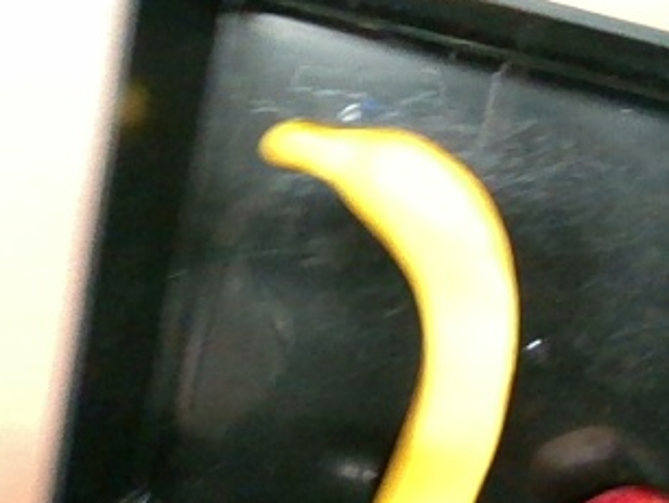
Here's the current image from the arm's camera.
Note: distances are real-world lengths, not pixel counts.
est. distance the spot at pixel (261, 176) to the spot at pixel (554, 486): 7 inches
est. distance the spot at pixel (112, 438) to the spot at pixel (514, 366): 6 inches
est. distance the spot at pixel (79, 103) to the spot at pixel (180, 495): 7 inches
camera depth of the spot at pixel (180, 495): 14 inches
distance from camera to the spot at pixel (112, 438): 12 inches
